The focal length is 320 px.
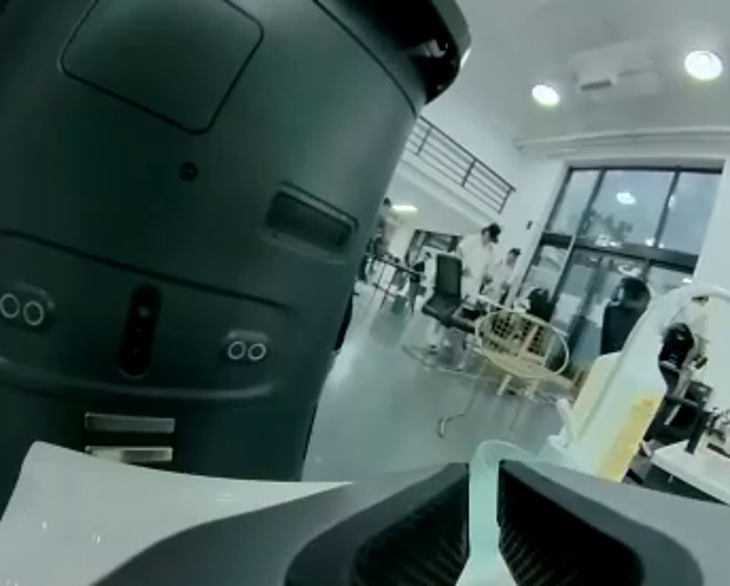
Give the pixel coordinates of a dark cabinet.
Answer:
(172, 139)

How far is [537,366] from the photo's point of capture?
2595 millimetres

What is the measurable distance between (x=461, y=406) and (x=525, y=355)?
35.86 inches

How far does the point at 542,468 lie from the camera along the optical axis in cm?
8.3

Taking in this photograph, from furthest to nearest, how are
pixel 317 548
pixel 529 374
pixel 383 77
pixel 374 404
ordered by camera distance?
pixel 529 374 → pixel 374 404 → pixel 383 77 → pixel 317 548

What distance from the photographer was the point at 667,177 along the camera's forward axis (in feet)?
11.695

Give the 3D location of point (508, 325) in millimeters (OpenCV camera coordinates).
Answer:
(1304, 312, 2754)

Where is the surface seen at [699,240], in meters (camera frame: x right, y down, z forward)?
(4.719, -0.847, 2.940)

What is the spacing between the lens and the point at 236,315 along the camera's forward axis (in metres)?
0.367

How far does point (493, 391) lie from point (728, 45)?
5020mm

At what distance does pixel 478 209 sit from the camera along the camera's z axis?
6231 millimetres

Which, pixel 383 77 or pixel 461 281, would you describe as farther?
pixel 461 281

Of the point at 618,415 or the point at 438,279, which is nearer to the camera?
the point at 618,415

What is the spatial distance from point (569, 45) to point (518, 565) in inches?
221.88

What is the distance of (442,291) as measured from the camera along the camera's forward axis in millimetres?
2855

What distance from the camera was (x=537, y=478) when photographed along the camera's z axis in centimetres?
7.7

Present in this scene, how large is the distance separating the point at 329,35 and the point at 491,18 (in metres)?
5.377

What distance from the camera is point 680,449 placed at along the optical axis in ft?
2.209
